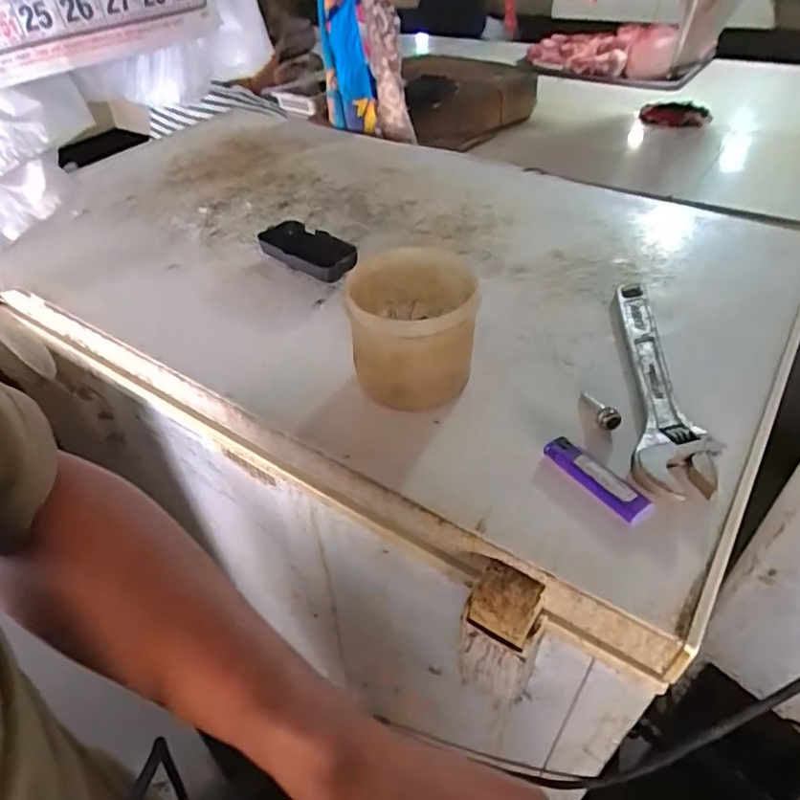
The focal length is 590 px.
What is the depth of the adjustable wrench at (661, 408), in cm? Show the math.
Edge pixels: (643, 286), (662, 495)
Physical size across the view ≈ 16.1 cm
Size in pixels = √((662 − 643)² + (495 − 286)²) = 210 px
Distance = focal length × physical size ÷ size in pixels = 590 × 16.1 ÷ 210 = 45.2 cm
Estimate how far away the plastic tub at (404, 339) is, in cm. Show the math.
Edge pixels: (411, 247), (411, 411)
Physical size across the view ≈ 12.6 cm
Size in pixels = 411 − 247 = 164 px
Distance = focal length × physical size ÷ size in pixels = 590 × 12.6 ÷ 164 = 45.3 cm
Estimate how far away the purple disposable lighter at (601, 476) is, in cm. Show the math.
Edge pixels: (550, 441), (642, 514)
Physical size across the view ≈ 7.8 cm
Size in pixels = √((642 − 550)² + (514 − 441)²) = 117 px
Distance = focal length × physical size ÷ size in pixels = 590 × 7.8 ÷ 117 = 39.3 cm
